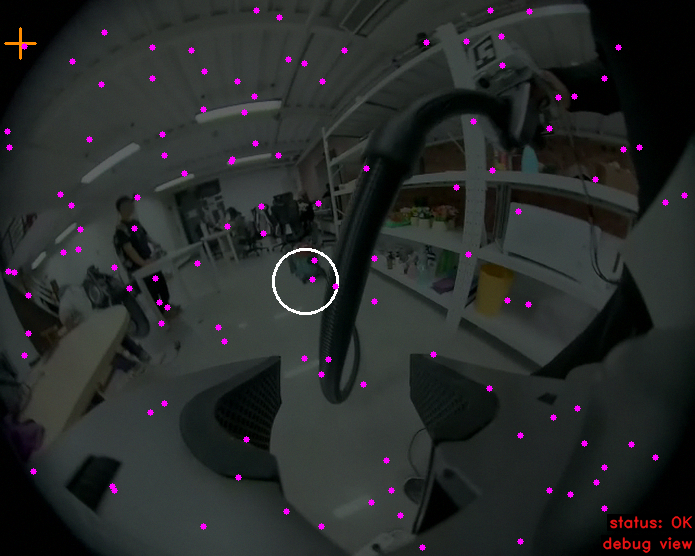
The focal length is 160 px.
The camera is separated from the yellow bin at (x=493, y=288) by 0.8 m.
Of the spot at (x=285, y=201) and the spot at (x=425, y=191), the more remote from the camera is the spot at (x=285, y=201).
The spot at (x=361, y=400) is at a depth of 0.8 m.
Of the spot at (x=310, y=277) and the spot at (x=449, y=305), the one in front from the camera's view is the spot at (x=449, y=305).
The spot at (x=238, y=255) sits 3.5 m from the camera.
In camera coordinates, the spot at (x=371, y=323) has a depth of 1.3 m.
